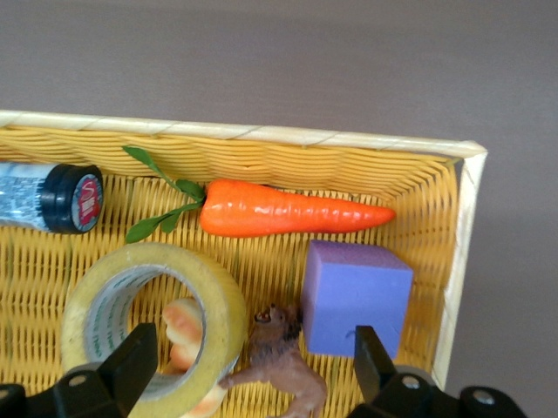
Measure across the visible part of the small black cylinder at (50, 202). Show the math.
Physical size ≈ 4.4 cm
Edge pixels: (50, 232), (52, 165)
Size in pixels = sqrt((52 - 50)^2 + (232 - 165)^2) = 67 px
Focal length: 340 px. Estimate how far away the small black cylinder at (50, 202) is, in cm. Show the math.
Distance from the camera = focal length * physical size / size in pixels = 340 * 4.4 / 67 = 22.3 cm
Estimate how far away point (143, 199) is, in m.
0.264
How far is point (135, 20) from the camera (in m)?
0.251
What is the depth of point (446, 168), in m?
0.218
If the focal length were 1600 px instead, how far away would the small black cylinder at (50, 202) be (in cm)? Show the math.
Distance from the camera = focal length * physical size / size in pixels = 1600 * 4.4 / 67 = 105.1 cm
